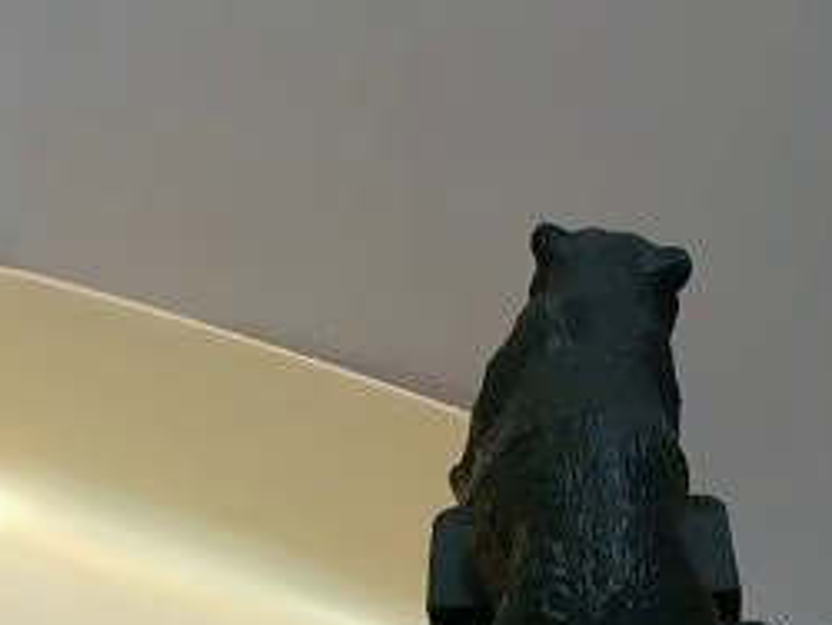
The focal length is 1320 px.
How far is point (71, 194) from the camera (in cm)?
39.5
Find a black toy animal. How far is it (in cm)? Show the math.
Position in the image: (570, 473)
Endpoints: (467, 524), (683, 508)
Size in the image = √((683 - 467)² + (524 - 508)²) = 217 px
Physical size ≈ 2.5 cm
Depth = focal length · physical size / size in the image = 1320 · 2.5 / 217 = 15.2 cm
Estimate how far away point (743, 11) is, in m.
0.315
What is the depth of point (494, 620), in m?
0.145
